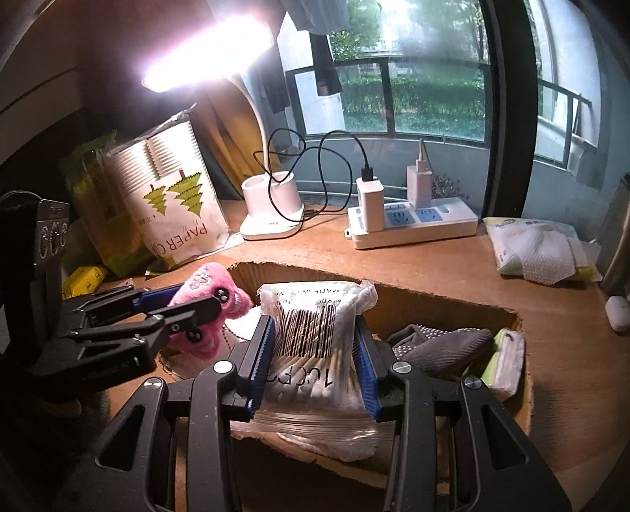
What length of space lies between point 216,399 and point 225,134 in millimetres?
428

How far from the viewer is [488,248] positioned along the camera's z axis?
27.2cm

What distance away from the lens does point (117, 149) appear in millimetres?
234

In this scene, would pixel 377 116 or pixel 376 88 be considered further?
pixel 377 116

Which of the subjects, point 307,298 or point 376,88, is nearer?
point 307,298

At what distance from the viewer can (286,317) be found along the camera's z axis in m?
0.114

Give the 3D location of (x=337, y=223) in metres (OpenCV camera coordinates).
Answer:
(0.041, -0.053, 0.378)

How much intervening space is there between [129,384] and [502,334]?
36.9cm

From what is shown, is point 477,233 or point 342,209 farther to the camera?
point 342,209

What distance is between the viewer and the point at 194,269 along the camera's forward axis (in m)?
0.351

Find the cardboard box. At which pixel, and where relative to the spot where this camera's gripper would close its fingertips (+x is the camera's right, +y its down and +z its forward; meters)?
[452,299], offset (0.100, -0.007, 0.022)

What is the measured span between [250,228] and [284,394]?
1.083ft

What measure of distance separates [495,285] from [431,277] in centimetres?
8.5

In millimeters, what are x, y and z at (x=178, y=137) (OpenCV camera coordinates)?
(-182, -164, 266)

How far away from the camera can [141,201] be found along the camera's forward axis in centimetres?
27.7

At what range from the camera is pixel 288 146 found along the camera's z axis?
396mm

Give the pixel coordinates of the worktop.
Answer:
[558, 413]

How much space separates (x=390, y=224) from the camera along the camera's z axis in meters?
0.307

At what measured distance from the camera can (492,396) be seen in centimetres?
5.5
